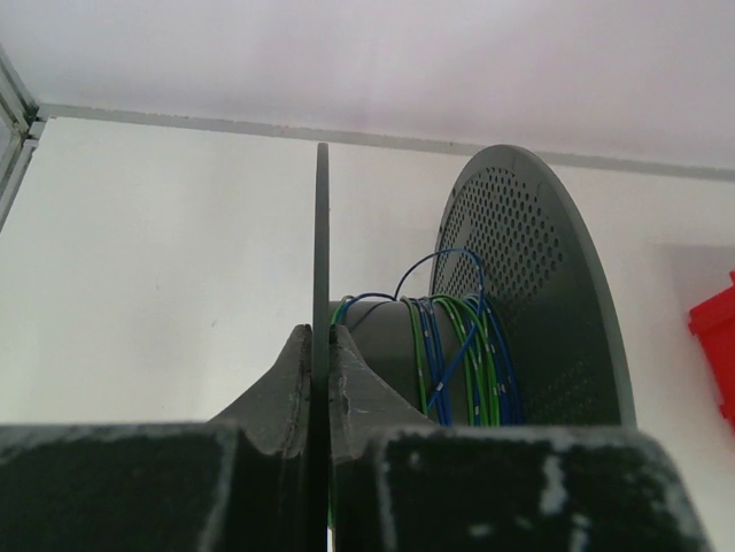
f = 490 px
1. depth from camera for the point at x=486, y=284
7.1 inches
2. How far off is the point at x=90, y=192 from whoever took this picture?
20.9 inches
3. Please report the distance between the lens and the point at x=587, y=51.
21.4 inches
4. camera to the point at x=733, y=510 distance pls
19.0 inches
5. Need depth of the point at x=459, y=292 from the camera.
8.0 inches
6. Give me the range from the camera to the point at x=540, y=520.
1.2 inches
